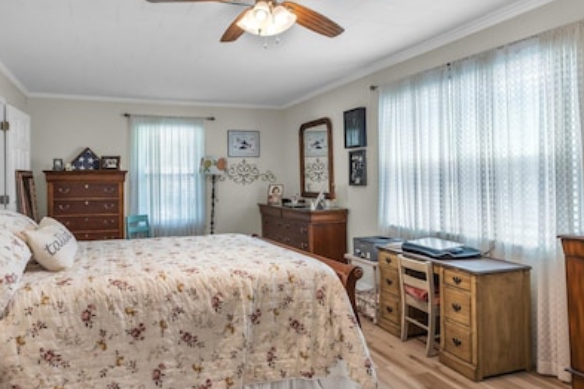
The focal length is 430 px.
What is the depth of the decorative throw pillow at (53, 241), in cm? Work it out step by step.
Endpoints: (38, 223), (70, 268)
Real size ≈ 30.0 cm
Size in pixels = sqrt((70 - 38)^2 + (268 - 223)^2) = 55 px
Distance = focal length * real size / size in pixels = 430 * 30.0 / 55 = 234.5 cm
